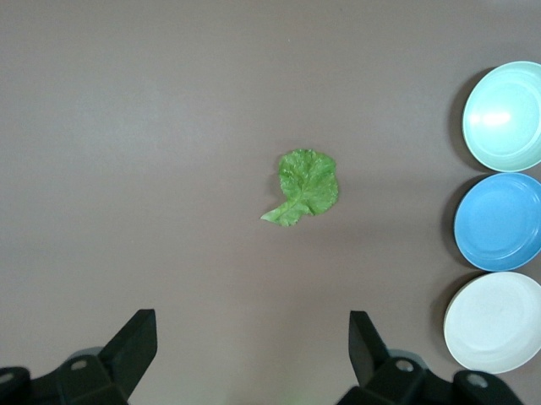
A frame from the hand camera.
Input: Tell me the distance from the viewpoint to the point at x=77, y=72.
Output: 22.6 in
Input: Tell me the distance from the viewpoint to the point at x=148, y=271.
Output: 25.2 in
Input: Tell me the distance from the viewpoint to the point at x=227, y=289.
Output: 25.8 in
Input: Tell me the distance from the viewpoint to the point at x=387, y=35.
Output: 23.2 in
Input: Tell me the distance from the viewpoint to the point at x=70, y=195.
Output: 24.0 in
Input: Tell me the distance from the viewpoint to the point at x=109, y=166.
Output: 23.8 in
